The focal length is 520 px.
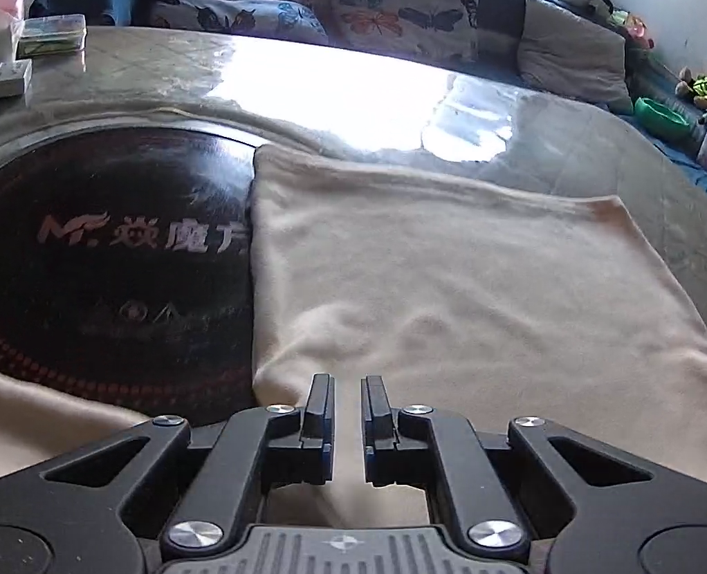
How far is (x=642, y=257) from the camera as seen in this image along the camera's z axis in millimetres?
335

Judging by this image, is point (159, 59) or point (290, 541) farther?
point (159, 59)

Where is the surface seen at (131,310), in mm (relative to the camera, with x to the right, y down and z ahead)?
(-94, 11, 206)

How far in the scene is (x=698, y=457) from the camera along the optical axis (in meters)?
0.205

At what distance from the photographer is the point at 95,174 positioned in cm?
26.6

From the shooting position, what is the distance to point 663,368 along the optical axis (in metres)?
0.251

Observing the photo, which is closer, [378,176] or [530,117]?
[378,176]

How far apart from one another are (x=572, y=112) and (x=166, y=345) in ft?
1.947

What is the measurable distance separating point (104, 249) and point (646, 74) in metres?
2.675

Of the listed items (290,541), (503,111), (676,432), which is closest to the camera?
(290,541)

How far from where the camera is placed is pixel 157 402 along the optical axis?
17.9 centimetres

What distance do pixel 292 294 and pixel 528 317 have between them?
0.393ft

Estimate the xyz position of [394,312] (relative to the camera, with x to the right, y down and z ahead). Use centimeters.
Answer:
(1.9, 1.2, 23.6)

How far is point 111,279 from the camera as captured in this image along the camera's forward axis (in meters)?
0.215

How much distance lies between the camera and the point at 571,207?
0.364 m

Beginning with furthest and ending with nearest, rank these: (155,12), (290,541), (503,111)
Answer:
1. (155,12)
2. (503,111)
3. (290,541)

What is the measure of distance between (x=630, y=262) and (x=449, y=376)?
0.649 feet

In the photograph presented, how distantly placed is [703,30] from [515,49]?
1061 mm

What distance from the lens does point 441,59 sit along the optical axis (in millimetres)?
1815

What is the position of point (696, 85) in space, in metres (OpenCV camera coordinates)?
(1.612, -0.921, 1.889)

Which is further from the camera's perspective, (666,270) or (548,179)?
(548,179)

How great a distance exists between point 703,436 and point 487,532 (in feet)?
0.747

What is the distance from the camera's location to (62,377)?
172 millimetres
